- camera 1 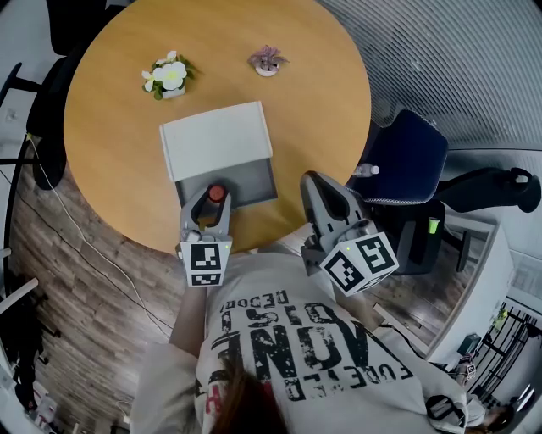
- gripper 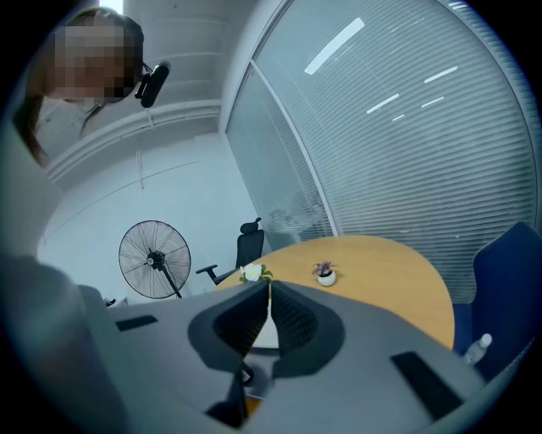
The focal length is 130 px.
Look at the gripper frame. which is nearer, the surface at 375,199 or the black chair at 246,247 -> The surface at 375,199
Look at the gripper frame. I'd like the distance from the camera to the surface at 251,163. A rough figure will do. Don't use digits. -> One hundred thirty-seven centimetres
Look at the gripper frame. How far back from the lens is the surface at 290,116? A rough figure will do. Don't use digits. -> Seventy-two centimetres
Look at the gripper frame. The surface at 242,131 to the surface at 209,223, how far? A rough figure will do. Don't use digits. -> One hundred twenty centimetres
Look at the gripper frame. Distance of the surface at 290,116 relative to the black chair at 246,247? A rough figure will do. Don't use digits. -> One hundred thirty-one centimetres
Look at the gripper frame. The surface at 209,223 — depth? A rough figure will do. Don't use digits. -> One hundred fifty-nine centimetres
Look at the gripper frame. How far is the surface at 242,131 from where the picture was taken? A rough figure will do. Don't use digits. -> One hundred twenty-seven centimetres
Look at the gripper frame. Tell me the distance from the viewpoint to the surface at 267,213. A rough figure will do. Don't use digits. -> One hundred fifty-two centimetres
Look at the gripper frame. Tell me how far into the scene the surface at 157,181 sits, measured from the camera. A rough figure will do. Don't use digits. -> One hundred thirty-seven centimetres
